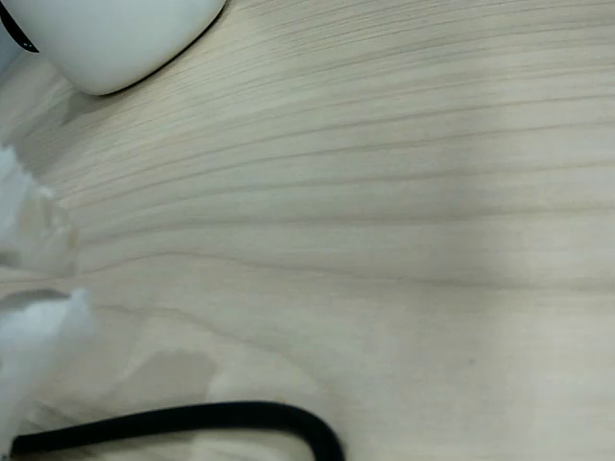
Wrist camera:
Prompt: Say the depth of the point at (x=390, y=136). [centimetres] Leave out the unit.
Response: 10

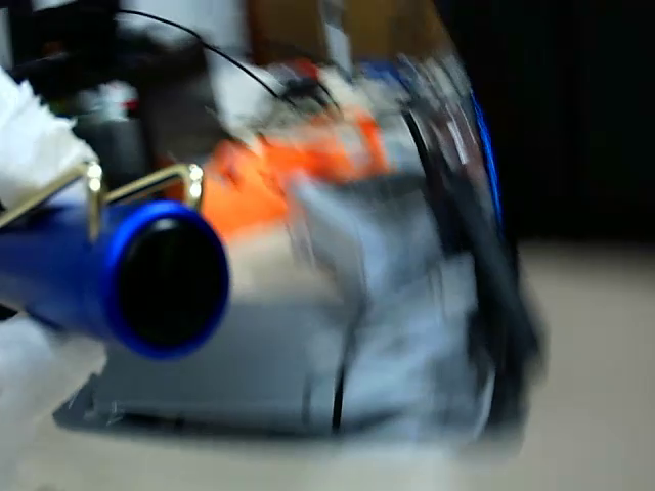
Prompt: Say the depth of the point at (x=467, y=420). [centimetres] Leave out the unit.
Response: 21

